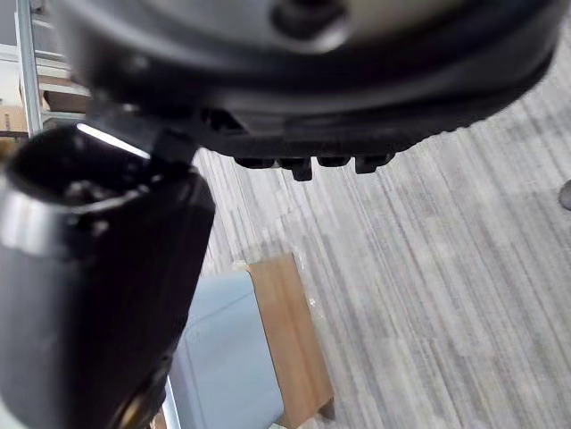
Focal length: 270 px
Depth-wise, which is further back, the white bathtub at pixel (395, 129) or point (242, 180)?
I don't see a white bathtub.
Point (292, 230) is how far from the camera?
112.2 cm
